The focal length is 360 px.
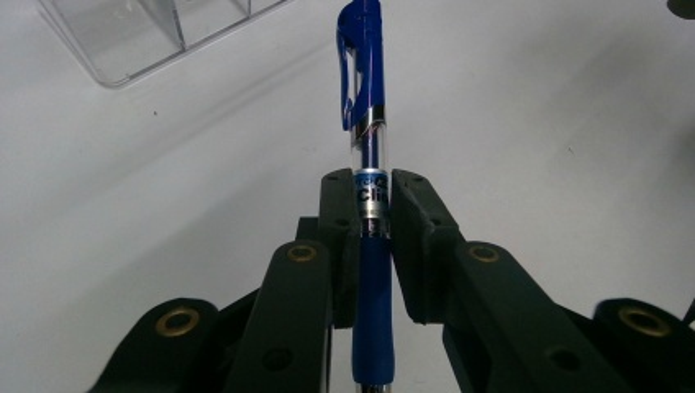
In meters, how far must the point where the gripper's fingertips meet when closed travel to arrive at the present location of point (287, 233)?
0.074

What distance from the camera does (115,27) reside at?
0.177 meters

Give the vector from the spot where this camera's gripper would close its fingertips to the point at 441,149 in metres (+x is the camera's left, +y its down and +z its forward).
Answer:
(-0.045, -0.029, 0.096)

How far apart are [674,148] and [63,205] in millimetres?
384

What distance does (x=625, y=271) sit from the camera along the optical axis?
0.715 ft

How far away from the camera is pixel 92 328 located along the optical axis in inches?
5.65

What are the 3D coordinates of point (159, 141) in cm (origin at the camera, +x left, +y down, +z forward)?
(9.0, -2.6, 16.9)

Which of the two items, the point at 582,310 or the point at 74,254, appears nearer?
the point at 74,254

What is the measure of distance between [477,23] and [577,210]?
14.1 centimetres

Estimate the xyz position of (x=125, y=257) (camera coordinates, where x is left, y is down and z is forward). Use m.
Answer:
(0.096, 0.026, 0.153)

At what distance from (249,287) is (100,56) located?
0.435 ft

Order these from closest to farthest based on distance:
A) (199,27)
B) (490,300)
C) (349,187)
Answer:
(490,300) < (349,187) < (199,27)

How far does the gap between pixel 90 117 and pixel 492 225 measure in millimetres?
213

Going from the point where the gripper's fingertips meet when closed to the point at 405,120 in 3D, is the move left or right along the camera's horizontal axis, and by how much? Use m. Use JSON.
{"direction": "right", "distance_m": 0.024}

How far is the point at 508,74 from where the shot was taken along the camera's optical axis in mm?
239

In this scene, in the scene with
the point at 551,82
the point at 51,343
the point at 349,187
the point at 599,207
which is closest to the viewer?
the point at 349,187

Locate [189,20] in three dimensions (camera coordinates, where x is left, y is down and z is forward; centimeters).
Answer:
(8.4, -9.4, 18.8)

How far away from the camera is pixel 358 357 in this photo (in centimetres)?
9.2

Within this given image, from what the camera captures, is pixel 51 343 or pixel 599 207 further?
pixel 599 207

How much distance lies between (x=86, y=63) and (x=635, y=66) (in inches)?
14.52

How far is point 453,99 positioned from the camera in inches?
8.67

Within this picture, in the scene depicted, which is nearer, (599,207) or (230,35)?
(230,35)

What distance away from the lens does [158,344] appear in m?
0.054

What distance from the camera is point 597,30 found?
27.7cm

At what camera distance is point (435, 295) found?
0.080 m

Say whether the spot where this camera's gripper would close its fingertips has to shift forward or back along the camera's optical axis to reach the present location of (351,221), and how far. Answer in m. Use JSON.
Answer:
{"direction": "back", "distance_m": 0.029}

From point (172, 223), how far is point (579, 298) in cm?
22.3
